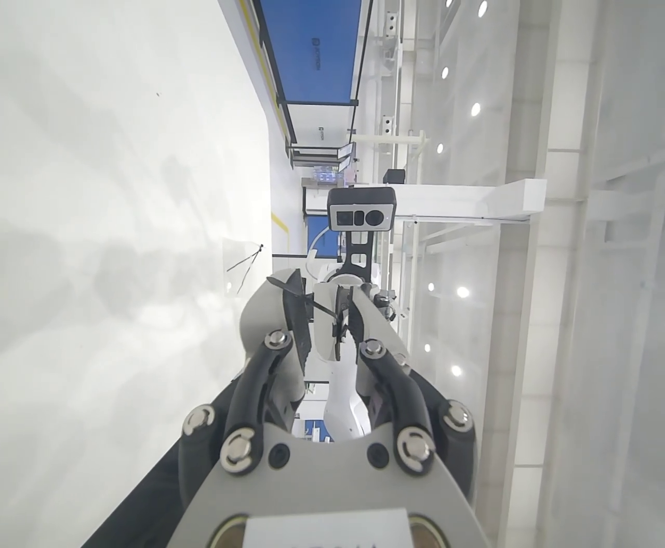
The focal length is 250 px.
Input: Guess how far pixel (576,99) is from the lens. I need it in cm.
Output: 228.7 cm.
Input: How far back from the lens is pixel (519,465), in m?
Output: 2.748 m.
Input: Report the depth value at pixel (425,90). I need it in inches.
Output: 165.4 in.
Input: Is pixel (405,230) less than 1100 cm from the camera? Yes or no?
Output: Yes.
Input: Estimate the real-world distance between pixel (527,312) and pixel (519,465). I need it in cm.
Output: 186.2 cm.
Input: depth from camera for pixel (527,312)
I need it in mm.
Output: 2675 mm.
